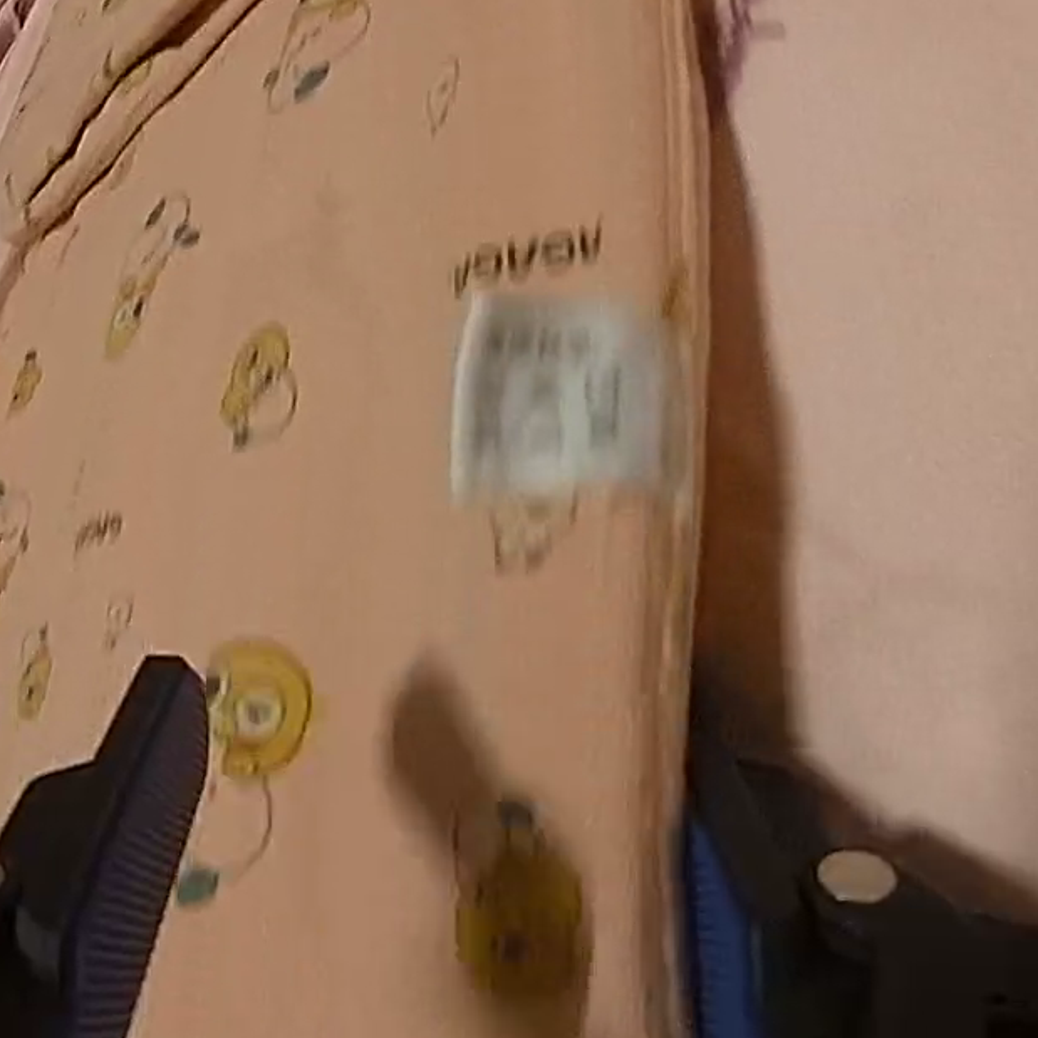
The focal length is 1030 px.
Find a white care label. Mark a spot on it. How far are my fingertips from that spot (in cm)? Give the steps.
Where the fingertips would meet: pixel (435, 706), depth ≈ 12.9 cm
White care label: pixel (565, 399), depth ≈ 12.7 cm
Forward = object depth − fingertip depth = 12.7 − 12.9 = -0.2 cm
Right of the fingertips ≈ 1.6 cm
Down from the fingertips ≈ -3.9 cm
Distance = √(forward² + right² + down²) = √((-0.2)² + 1.6² + (-3.9)²) = 4.2 cm
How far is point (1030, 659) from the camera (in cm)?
7.8
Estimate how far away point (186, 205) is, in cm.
26.0
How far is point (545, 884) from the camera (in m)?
0.110
